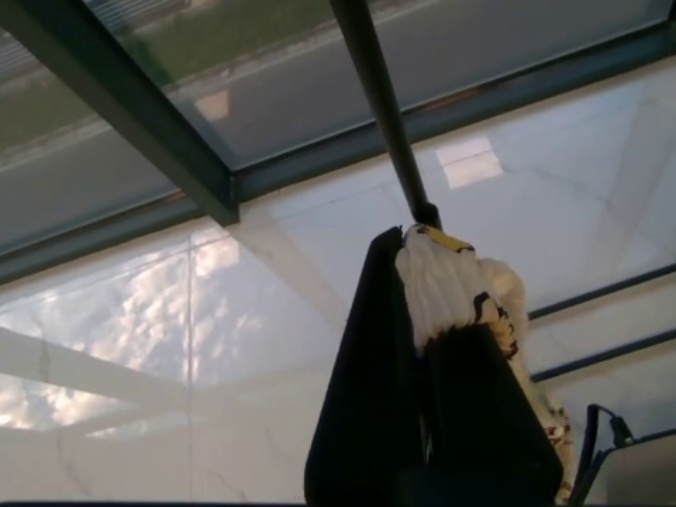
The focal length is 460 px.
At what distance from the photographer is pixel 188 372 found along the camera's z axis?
1309 millimetres

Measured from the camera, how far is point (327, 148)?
4.667ft

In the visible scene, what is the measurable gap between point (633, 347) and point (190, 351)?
3.734ft

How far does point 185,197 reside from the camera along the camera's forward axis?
150.7 cm

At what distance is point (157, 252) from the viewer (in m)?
1.507

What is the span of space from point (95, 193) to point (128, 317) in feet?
1.344

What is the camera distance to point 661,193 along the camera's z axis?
1126 mm

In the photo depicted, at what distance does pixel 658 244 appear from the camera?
3.540ft

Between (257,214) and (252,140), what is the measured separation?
0.747 ft

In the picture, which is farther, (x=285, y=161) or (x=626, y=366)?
(x=285, y=161)

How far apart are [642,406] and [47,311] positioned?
5.602 ft

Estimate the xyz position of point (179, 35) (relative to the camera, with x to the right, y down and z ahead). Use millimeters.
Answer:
(-376, -520, 1116)

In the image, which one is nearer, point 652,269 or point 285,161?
point 652,269

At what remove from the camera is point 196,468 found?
46.87 inches

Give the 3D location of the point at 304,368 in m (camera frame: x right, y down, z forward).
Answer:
(-0.085, 0.301, 1.213)

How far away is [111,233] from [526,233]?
1.283m

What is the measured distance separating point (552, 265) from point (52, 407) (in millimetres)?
1468

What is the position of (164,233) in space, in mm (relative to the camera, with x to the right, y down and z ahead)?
(-563, -66, 1529)

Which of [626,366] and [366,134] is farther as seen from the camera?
[366,134]

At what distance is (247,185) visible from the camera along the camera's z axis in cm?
146.3

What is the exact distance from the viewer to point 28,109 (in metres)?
1.196
